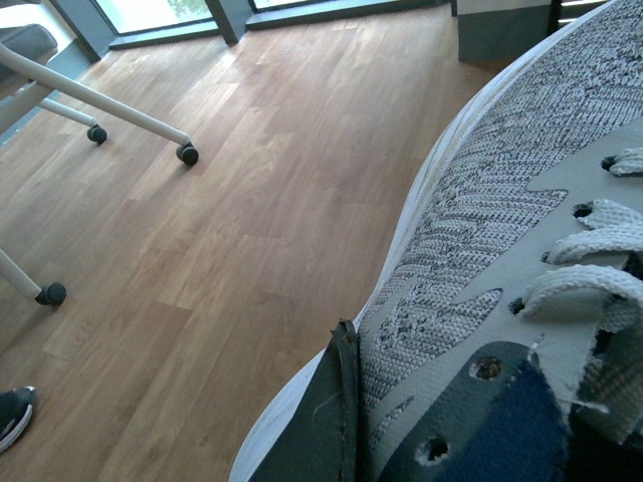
<question>Give the 3D distance separating the wooden floor at <241, 230> and the knit sneaker at <501, 211>. A rough figure will do.</question>
<answer>0.82 m</answer>
<question>Judge whether the spot at <144, 312> lies more than 1.2 m away from the camera.</question>
<answer>no</answer>
<question>How much farther away does the wooden floor at <241, 230> sit than the knit sneaker at <501, 211>? A rough figure will do.</question>
<answer>0.79 m</answer>
<question>What's the length of the vector from the spot at <359, 201> to the spot at <539, 351>? A rough figure will do.</question>
<answer>0.76 m</answer>
